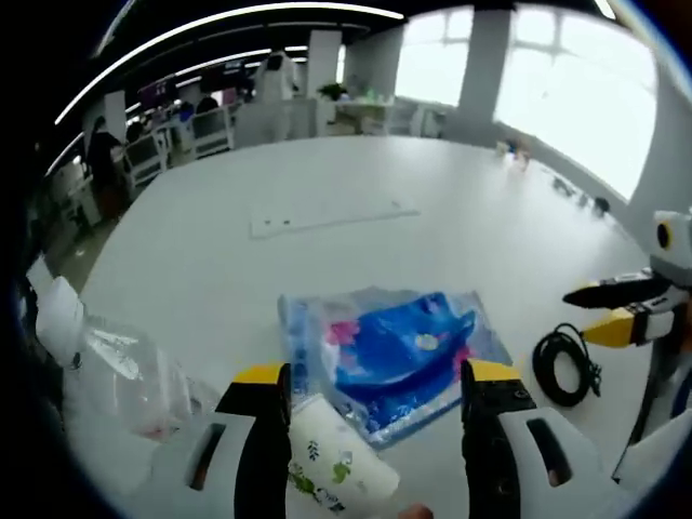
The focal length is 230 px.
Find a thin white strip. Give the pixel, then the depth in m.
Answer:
[330, 216], 0.369 m

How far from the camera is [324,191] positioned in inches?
17.08

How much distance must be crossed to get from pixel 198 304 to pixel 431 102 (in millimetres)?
3684

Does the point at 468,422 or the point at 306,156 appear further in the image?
the point at 306,156

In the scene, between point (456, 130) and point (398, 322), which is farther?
point (456, 130)

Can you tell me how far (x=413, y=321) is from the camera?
0.636 feet

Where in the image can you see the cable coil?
[568, 362]

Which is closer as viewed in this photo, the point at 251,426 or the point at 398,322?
the point at 251,426

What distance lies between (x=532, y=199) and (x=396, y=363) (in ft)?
2.35

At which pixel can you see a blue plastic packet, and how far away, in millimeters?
(395, 351), 172 millimeters

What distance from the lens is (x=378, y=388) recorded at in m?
0.15

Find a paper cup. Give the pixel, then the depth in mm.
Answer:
[337,463], 93 mm

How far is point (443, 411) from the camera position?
0.17 meters

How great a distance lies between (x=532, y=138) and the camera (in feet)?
5.30

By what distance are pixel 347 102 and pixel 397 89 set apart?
1.47 meters

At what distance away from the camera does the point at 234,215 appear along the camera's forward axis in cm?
35.6

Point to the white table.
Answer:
(454, 216)

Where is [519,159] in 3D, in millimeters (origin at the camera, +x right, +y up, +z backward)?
(744, 527, -863)

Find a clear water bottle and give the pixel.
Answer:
[119, 373]

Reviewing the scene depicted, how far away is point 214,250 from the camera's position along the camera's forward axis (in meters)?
0.29

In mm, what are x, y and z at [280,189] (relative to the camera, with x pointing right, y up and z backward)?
(-182, 159, -432)

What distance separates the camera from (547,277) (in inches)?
12.32

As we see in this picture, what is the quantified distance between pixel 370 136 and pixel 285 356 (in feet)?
2.94
